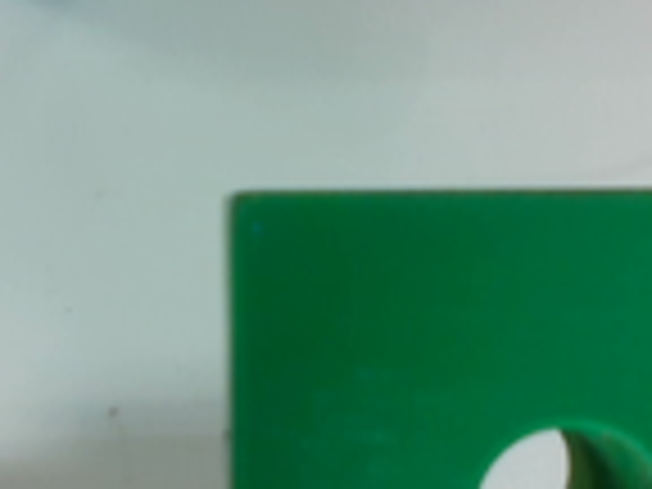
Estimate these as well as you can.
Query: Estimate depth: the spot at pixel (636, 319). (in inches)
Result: ~4.3 in.
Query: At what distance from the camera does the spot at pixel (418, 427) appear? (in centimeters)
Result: ~10.8 cm.
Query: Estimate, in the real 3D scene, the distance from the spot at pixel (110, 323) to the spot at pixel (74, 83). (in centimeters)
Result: ~4.8 cm.
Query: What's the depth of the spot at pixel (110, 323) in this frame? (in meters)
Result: ~0.270 m.
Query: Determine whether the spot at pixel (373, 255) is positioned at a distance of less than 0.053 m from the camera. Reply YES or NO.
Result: NO.
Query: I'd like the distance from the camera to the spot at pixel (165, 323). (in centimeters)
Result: ~27.1 cm.
